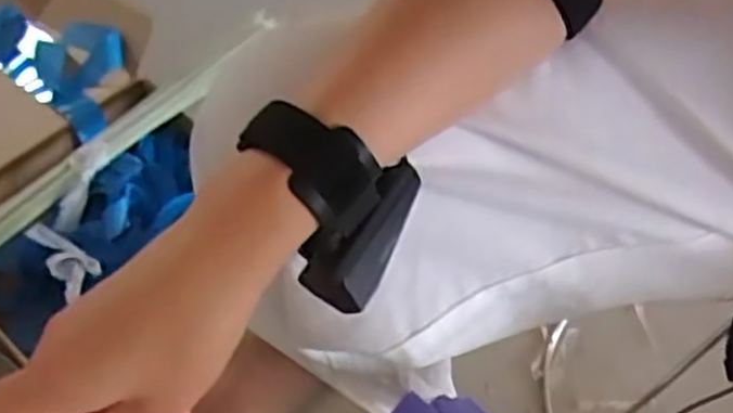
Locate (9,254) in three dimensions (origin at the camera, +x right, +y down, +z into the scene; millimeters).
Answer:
(-416, 56, 897)

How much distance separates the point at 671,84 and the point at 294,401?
260mm

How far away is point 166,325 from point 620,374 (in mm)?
697

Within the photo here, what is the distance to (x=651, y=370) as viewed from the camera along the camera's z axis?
0.882 metres

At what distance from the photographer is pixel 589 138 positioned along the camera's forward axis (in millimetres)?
400

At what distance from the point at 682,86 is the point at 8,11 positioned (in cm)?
106.3

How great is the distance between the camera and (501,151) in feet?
1.291

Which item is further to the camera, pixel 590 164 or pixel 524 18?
pixel 590 164

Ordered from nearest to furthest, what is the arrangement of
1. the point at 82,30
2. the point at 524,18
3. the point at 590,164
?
the point at 524,18, the point at 590,164, the point at 82,30

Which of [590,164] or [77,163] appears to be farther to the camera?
[77,163]

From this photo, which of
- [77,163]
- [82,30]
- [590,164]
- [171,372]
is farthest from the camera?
[82,30]

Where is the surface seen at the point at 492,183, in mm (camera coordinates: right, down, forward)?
(64, -11, 401)

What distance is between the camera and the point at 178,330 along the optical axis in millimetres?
299

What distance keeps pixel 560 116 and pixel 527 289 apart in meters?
0.100

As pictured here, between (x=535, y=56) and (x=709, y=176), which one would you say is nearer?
(x=535, y=56)

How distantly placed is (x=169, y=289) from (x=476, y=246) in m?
0.179

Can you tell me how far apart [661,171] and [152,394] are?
0.897 ft

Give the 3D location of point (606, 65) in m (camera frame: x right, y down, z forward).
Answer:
(0.117, -0.068, 0.391)

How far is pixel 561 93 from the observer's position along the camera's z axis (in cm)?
39.0

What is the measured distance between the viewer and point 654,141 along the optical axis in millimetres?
405

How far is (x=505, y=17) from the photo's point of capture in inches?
13.63

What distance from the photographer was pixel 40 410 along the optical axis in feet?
0.972

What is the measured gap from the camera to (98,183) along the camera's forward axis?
947 mm
